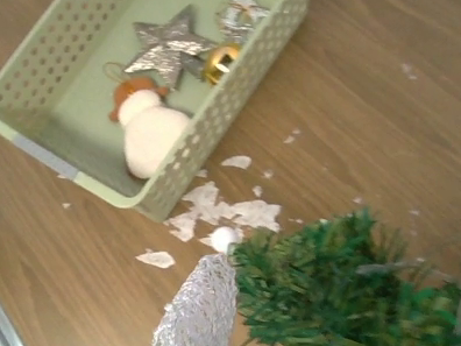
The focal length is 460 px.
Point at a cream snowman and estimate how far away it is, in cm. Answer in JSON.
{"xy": [154, 126], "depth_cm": 43.9}
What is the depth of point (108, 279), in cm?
43.5
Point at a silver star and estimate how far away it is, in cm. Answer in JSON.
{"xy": [171, 41], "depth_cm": 47.8}
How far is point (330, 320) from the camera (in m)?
0.170
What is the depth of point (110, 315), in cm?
42.4
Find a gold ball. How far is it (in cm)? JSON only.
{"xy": [221, 53], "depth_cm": 42.7}
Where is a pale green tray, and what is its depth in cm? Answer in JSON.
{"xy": [48, 103], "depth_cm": 50.0}
